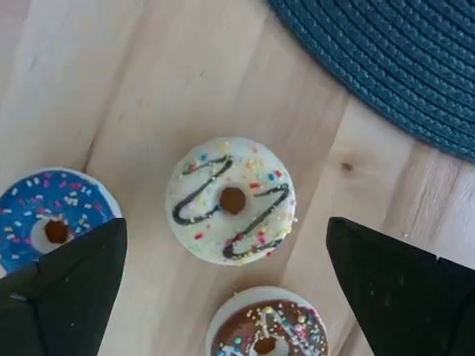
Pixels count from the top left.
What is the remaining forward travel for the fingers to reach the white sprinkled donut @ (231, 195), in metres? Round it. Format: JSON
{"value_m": 0.02}

